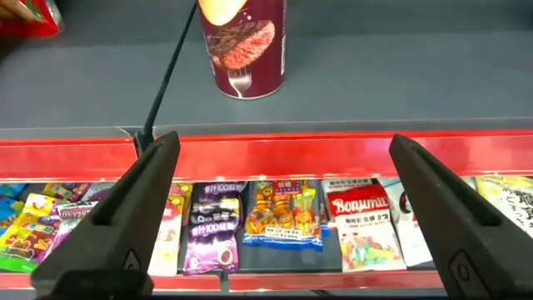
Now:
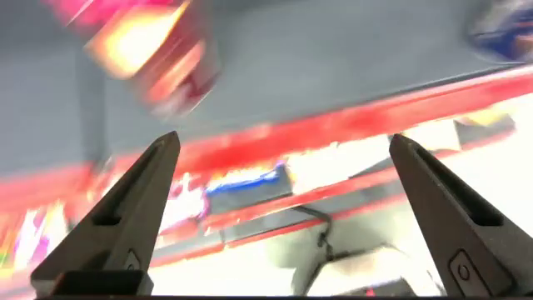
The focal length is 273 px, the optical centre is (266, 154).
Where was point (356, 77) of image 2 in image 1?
[446, 98]
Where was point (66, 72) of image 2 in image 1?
[148, 59]
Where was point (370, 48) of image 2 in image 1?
[462, 76]
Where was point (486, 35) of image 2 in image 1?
out of view
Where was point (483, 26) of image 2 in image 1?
out of view
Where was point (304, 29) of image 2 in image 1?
[385, 54]
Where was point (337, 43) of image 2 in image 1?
[422, 68]
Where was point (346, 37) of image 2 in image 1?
[432, 65]
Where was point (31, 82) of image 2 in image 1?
[116, 62]
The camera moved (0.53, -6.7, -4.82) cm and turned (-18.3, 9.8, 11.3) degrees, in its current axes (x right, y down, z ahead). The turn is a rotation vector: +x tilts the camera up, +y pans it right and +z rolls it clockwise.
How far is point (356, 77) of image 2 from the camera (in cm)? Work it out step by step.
Match in image 1: (446, 98)
Lens distortion: small
Corrected for the turn = (446, 98) rotated by (18.3, -9.8, -11.3) degrees = (382, -25)
Shift in y = -25 - 77 = -102 px
Pixels from centre = -25 - 154 = -179 px
Depth = (focal length * move down - pixels from centre * move ahead) / shift = (273 * (-6.7) - (-179) * (-4.82)) / (-102) = (-1829.1 - 862.78) / (-102) = -2691.88 / (-102) = 26.4 cm
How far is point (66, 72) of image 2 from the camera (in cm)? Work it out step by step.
Match in image 1: (148, 59)
Lens distortion: small
Corrected for the turn = (148, 59) rotated by (18.3, -9.8, -11.3) degrees = (25, -33)
Shift in y = -33 - 72 = -105 px
Pixels from centre = -33 - 154 = -187 px
Depth = (focal length * move down - pixels from centre * move ahead) / shift = (273 * (-6.7) - (-187) * (-4.82)) / (-105) = (-1829.1 - 901.34) / (-105) = -2730.44 / (-105) = 26.0 cm
